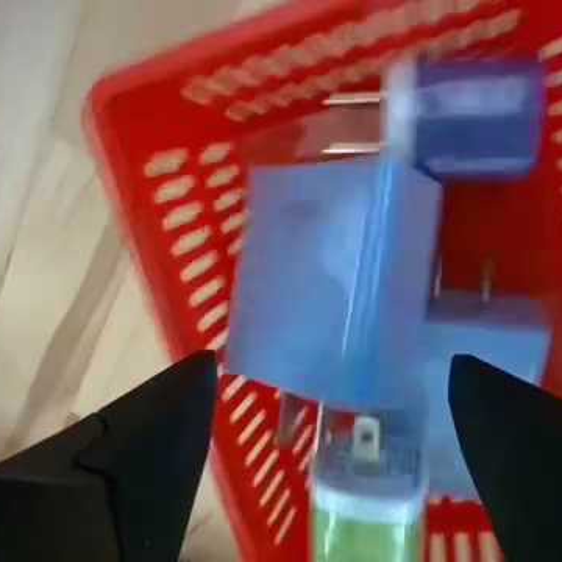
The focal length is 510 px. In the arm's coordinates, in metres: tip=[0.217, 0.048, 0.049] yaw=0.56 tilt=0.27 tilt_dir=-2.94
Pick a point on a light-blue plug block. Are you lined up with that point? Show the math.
Light-blue plug block: at (330, 302)
Spot straight below the gripper: (330, 374)
Error right in the picture ≈ 0.000 m
Error up in the picture ≈ 0.017 m
Picture right, in the arm's axes = (cos(yaw), sin(yaw)) = (cos(0.56), sin(0.56)) = (0.847, 0.531)
Picture up, in the arm's axes = (-sin(yaw), cos(yaw)) = (-0.531, 0.847)
Move = error right · picture right + error up · picture up = 0.000 · (0.847, 0.531) + 0.017 · (-0.531, 0.847) = (-0.009, 0.014) m
Goal = tip + move = (0.217, 0.048) + (-0.009, 0.014) = (0.208, 0.062) m
Distance to move = √((-0.009)² + 0.014²) = 0.017 m
Lined up (within 0.02 m)? 0.017 < 0.02, so yes
